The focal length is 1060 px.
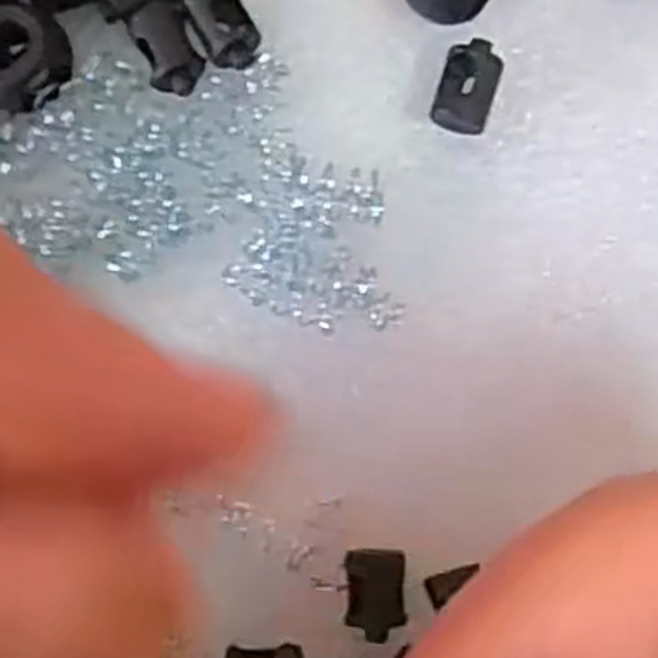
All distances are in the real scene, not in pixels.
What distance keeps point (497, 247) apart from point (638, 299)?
0.025 metres

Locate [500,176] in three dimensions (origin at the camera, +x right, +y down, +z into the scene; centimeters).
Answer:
(3.0, -2.6, 18.4)

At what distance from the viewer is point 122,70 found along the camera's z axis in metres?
0.188

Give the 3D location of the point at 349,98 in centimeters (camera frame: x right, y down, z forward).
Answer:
(0.4, -4.0, 18.6)

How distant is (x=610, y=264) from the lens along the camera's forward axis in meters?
0.178

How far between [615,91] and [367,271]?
0.053 m

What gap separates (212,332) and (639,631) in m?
0.105

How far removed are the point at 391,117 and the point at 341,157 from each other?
0.011 m

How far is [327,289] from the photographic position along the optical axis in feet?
0.588

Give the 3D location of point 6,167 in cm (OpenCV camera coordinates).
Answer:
(-5.6, -2.8, 18.7)

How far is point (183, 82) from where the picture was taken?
186mm

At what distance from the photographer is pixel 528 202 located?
18.2 centimetres

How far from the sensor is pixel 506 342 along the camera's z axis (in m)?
0.177

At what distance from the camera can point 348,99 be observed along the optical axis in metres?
0.186

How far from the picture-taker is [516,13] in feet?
0.620

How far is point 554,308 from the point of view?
17.7 cm

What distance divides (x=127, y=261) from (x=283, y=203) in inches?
1.12
